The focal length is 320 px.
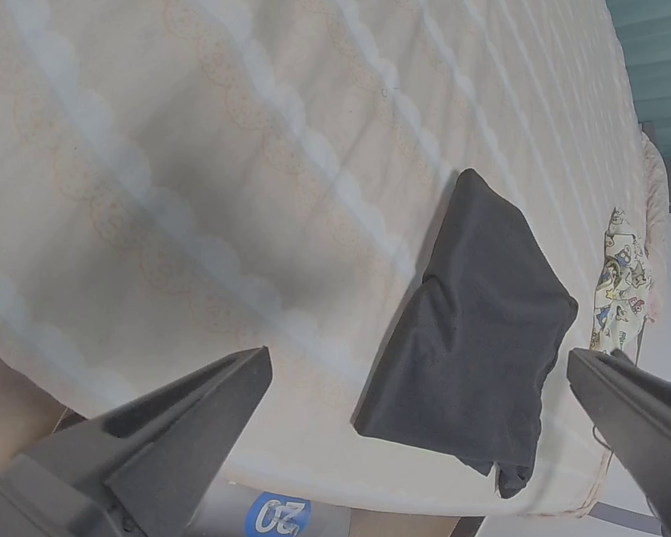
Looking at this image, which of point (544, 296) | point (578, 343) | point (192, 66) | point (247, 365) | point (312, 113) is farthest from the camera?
point (578, 343)

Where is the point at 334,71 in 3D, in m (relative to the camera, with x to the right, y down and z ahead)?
(-0.005, -0.109, 0.163)

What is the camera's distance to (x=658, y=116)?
3.321 ft

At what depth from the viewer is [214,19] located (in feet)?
0.409

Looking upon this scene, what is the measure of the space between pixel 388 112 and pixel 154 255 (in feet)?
0.500

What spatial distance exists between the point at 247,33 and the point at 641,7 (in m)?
1.692

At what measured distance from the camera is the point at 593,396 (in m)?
0.068

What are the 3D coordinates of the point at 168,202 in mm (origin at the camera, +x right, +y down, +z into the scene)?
(-72, -25, 134)

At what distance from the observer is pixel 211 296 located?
5.92 inches

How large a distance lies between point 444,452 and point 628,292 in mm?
636

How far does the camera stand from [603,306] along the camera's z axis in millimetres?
509

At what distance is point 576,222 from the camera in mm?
416

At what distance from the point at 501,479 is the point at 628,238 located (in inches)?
21.67

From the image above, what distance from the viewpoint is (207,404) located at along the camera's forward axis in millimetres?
74

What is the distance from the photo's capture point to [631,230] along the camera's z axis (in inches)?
20.77

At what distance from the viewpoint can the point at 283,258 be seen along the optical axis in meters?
0.166

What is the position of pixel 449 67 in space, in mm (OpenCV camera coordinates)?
(85, -158, 213)

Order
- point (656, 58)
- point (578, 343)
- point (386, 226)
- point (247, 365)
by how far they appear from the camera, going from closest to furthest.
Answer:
point (247, 365), point (386, 226), point (578, 343), point (656, 58)

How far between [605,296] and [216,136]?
697 mm

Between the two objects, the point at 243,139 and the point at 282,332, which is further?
the point at 282,332

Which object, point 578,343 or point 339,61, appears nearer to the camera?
point 339,61

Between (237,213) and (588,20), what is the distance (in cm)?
87.0

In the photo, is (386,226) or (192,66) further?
(386,226)
